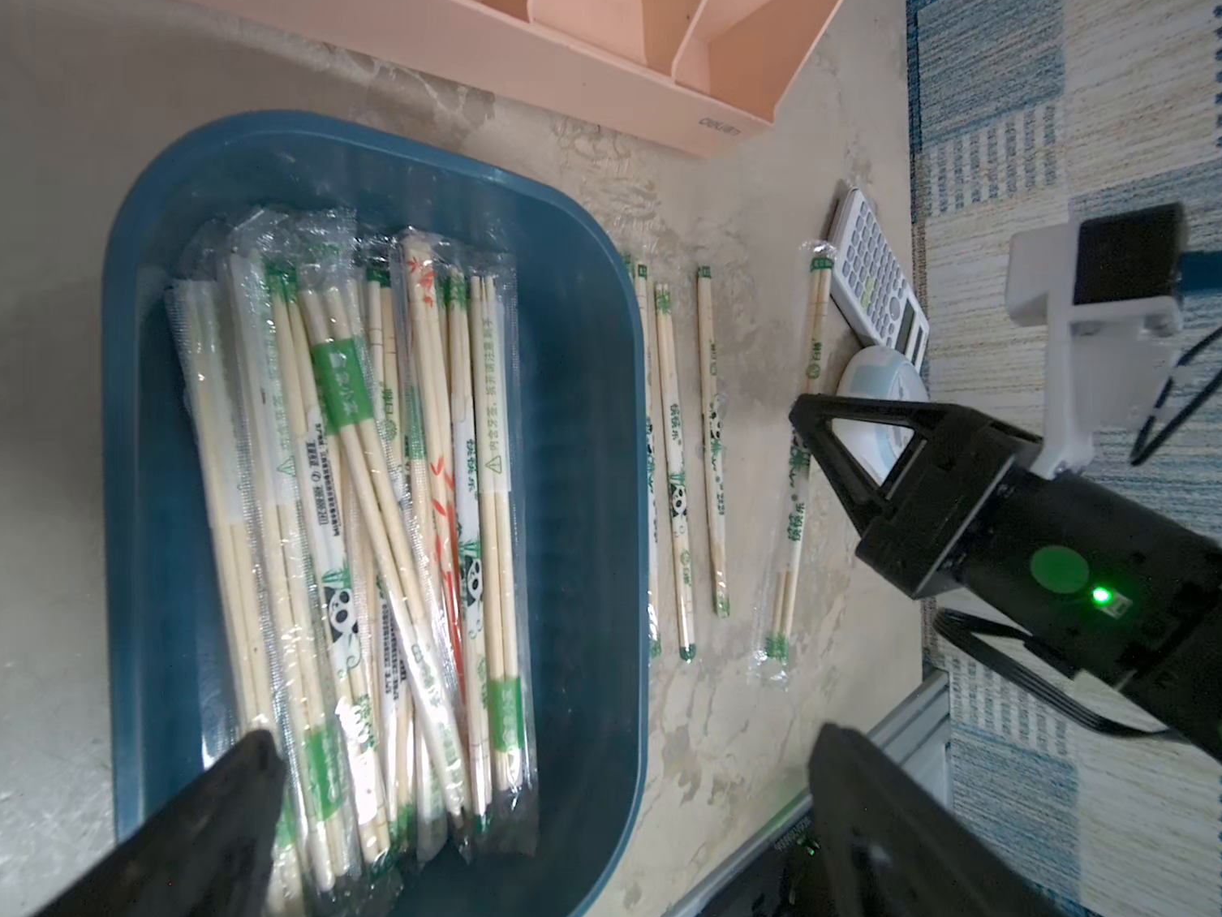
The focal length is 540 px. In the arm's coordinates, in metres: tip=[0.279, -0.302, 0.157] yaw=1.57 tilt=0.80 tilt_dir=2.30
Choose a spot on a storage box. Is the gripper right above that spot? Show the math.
Storage box: pixel (264, 157)
Going straight down, the gripper lands at: (352, 618)
Gap right in the picture ≈ -0.034 m
Gap up in the picture ≈ 0.122 m
Picture right, in the arm's axes = (cos(yaw), sin(yaw)) = (cos(1.57), sin(1.57)) = (0.001, 1.000)
Picture up, in the arm's axes = (-sin(yaw), cos(yaw)) = (-1.000, 0.001)
Move = gap right · picture right + gap up · picture up = -0.034 · (0.001, 1.000) + 0.122 · (-1.000, 0.001) = (-0.122, -0.034) m
Target = tip + move = (0.279, -0.302) + (-0.122, -0.034) = (0.157, -0.336) m
Length of the move = √((-0.122)² + (-0.034)²) = 0.127 m
Lined up (within 0.02 m)? 0.127 ≥ 0.02, so no
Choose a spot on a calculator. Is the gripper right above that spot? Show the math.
Calculator: pixel (870, 293)
Going straight down, the gripper lands at: (352, 618)
Gap right in the picture ≈ 0.397 m
Gap up in the picture ≈ 0.175 m
Picture right, in the arm's axes = (cos(yaw), sin(yaw)) = (cos(1.57), sin(1.57)) = (0.001, 1.000)
Picture up, in the arm's axes = (-sin(yaw), cos(yaw)) = (-1.000, 0.001)
Move = gap right · picture right + gap up · picture up = 0.397 · (0.001, 1.000) + 0.175 · (-1.000, 0.001) = (-0.175, 0.397) m
Target = tip + move = (0.279, -0.302) + (-0.175, 0.397) = (0.104, 0.095) m
Length of the move = √((-0.175)² + 0.397²) = 0.434 m
Lined up (within 0.02 m)? 0.434 ≥ 0.02, so no
